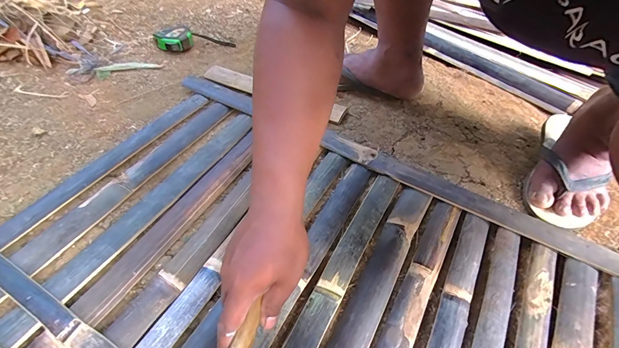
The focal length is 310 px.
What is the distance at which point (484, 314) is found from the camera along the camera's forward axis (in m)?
0.380

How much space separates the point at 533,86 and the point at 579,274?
0.481 meters

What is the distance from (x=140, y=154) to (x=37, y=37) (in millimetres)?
401

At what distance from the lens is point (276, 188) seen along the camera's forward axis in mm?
305

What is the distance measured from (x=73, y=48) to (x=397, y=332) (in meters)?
0.883

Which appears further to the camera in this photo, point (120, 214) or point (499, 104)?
point (499, 104)

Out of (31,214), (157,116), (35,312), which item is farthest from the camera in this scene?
(157,116)

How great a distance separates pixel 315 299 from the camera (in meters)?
0.380

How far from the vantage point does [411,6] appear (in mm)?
518

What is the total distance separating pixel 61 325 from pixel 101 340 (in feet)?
0.164

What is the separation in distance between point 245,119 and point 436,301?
440mm

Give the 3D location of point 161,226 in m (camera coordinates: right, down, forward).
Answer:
(-0.210, 0.075, 0.439)

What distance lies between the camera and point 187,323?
0.362 metres

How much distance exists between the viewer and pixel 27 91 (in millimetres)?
637

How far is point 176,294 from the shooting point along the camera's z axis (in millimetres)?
387

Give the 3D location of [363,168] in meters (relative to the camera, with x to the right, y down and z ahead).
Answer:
(0.090, -0.009, 0.523)

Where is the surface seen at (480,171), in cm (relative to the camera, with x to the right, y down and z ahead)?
(29.3, -0.3, 53.8)

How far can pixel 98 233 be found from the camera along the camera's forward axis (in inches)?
17.55

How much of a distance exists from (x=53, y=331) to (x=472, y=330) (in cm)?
47.9

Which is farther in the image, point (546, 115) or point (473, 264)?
point (546, 115)

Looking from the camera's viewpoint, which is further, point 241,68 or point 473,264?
point 241,68

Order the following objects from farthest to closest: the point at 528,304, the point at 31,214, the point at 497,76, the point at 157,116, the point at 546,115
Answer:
the point at 497,76
the point at 546,115
the point at 157,116
the point at 31,214
the point at 528,304

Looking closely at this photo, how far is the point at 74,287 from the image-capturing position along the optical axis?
15.00 inches
